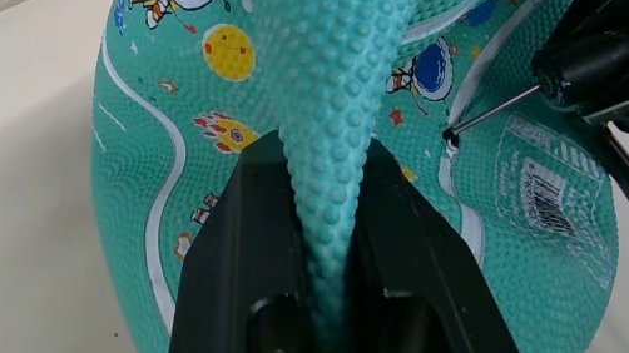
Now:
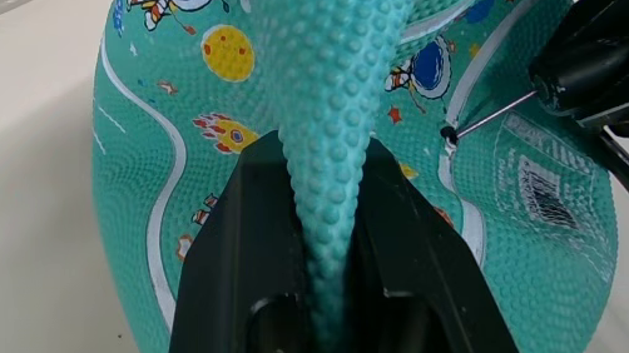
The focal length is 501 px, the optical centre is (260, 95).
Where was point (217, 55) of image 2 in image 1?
[218, 54]
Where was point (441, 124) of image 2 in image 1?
[443, 126]
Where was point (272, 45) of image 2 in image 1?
[274, 45]
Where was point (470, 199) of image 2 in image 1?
[469, 203]
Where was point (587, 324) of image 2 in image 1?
[586, 328]
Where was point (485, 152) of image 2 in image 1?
[488, 155]
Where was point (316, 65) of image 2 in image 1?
[318, 65]
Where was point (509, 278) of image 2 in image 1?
[509, 280]
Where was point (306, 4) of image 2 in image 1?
[308, 4]
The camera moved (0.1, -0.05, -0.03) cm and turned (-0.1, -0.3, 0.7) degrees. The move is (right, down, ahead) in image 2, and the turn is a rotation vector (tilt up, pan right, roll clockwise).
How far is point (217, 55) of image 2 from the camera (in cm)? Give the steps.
In image 1: (218, 54)
Lens distortion: small
With the camera's turn undone = (218, 54) rotated by (0.1, 0.3, -0.7) degrees = (220, 54)
Shift in x = 220 - 217 = 3 px, too small to triangulate
Depth: about 11.5 cm
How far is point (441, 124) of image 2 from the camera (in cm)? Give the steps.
In image 1: (443, 126)
Lens distortion: small
With the camera's turn undone = (443, 126) rotated by (0.1, 0.3, -0.7) degrees = (446, 123)
Shift in x = 446 - 441 = 5 px, too small to triangulate
Depth: about 15.1 cm
